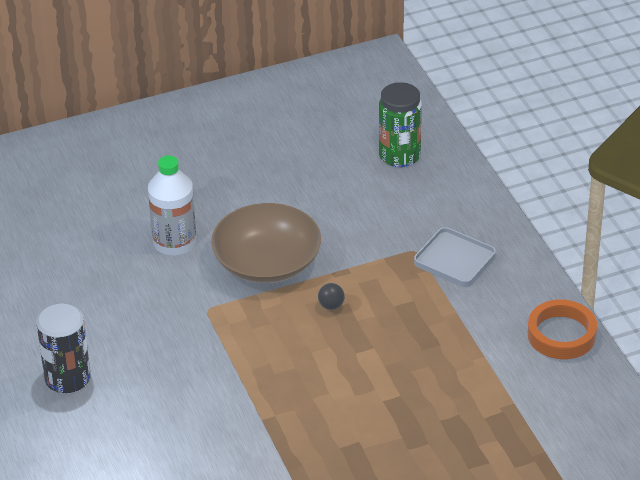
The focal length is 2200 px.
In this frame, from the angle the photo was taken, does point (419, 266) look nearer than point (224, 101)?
Yes

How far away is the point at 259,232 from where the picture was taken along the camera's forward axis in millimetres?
3359

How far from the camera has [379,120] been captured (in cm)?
344.4

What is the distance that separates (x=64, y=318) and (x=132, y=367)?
0.492 ft

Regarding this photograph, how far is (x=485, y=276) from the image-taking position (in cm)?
329.3

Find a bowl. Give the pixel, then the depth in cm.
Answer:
(266, 242), 335.0 cm

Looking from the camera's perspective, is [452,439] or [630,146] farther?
[630,146]

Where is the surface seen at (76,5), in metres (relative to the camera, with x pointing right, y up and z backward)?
(-0.382, 0.368, -3.450)

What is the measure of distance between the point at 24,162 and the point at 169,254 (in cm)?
32.8

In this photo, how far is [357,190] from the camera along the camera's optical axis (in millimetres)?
3442

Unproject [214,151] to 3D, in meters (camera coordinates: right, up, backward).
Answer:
(-0.169, 0.141, -3.518)

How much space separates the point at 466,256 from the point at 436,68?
178.8cm

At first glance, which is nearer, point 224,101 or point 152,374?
point 152,374

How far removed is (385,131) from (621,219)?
1.347 meters

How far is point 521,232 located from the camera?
3364 mm

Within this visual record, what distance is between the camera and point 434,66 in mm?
5064

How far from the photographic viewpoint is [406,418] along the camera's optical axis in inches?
121.32

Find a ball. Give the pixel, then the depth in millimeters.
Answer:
(331, 296), 3217 millimeters

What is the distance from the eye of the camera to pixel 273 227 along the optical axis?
336.1 cm
